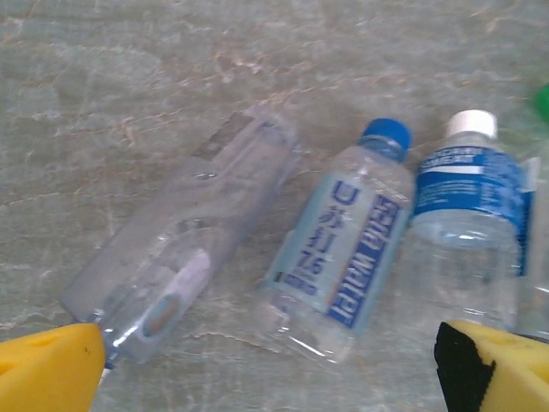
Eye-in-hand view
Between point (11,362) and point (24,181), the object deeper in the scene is point (24,181).
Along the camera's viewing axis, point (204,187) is 19 centimeters out.
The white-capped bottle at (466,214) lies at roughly 21 centimeters from the camera.
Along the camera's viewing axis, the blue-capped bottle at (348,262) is 19 centimeters out.
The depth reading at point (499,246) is 21 centimeters.
